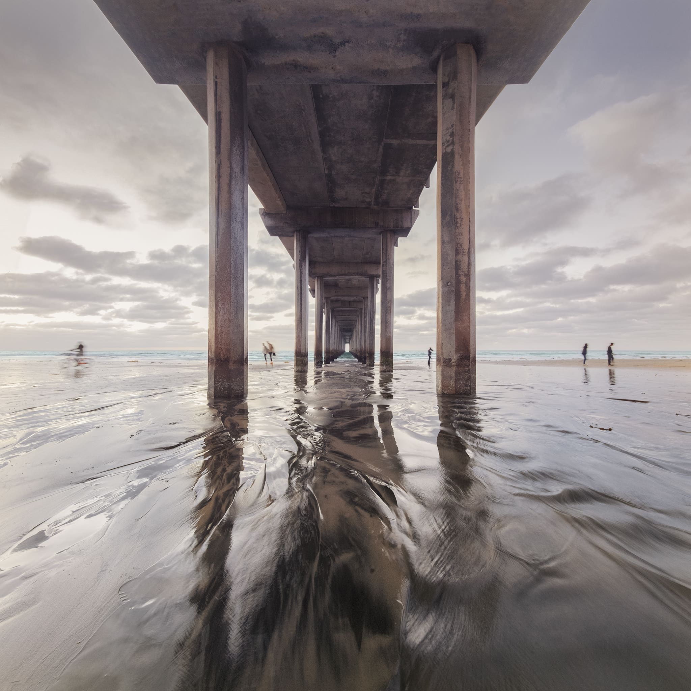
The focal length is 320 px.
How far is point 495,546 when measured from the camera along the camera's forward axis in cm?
118

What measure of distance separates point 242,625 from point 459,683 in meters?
0.54

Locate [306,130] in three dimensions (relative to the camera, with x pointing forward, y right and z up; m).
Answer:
(9.70, -1.20, 6.59)

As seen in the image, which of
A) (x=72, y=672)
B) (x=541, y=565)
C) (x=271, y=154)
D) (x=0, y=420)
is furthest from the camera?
(x=271, y=154)

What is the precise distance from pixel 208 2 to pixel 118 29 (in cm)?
180

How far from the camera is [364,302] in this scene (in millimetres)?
36656

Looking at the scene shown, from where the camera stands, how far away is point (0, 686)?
2.30ft

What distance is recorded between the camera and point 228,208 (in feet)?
18.6

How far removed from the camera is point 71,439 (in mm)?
2693

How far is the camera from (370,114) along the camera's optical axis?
9117 mm

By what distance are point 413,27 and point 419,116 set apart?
11.8 feet

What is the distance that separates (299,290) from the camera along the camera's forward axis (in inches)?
628

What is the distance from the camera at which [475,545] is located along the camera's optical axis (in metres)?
1.19

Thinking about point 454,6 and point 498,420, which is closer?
point 498,420

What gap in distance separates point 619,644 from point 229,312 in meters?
5.86

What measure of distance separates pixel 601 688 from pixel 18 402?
6.91m

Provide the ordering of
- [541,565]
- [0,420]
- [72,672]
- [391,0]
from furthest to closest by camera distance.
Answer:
[391,0] > [0,420] > [541,565] > [72,672]

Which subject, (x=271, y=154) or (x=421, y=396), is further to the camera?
(x=271, y=154)

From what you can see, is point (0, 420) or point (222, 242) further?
point (222, 242)

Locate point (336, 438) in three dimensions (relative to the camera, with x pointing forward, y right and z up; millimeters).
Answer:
(2742, -81, -804)

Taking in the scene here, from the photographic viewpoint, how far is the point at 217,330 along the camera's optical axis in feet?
18.8

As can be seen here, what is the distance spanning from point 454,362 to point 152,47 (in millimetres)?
8204

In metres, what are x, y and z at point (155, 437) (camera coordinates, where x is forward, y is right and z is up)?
(2.75, -1.66, -0.80)
